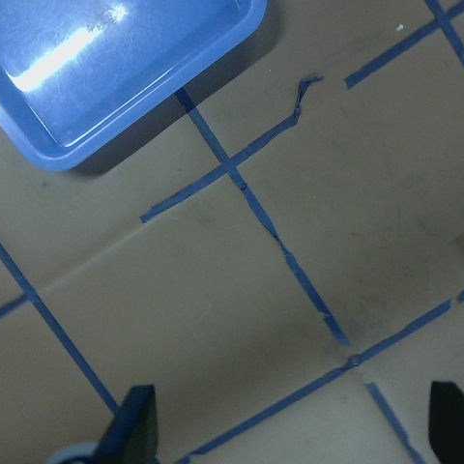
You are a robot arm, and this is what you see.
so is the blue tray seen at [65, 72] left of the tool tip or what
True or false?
true
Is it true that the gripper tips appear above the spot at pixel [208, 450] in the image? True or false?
True.
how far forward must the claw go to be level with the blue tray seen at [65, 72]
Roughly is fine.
About 11 inches, forward only.
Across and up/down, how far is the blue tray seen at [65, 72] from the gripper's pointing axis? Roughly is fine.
Move the gripper 8 inches left and 7 inches up.
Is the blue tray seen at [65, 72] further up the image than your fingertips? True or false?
True.
